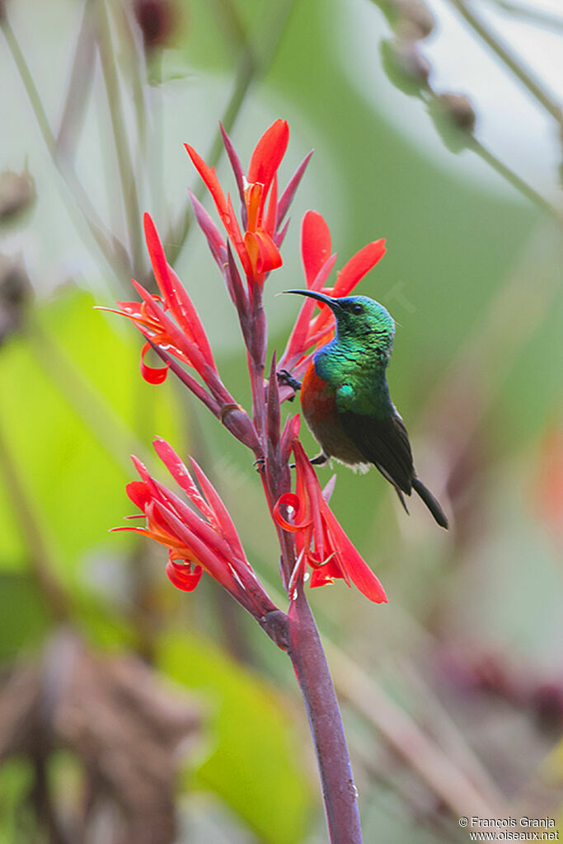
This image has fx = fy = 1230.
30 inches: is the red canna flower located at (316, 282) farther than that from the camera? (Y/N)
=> N
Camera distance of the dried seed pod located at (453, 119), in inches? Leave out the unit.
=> 20.0
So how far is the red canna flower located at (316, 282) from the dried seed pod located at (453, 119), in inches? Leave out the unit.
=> 4.3
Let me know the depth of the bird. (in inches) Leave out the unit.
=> 16.9
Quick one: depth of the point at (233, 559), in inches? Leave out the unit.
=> 16.5
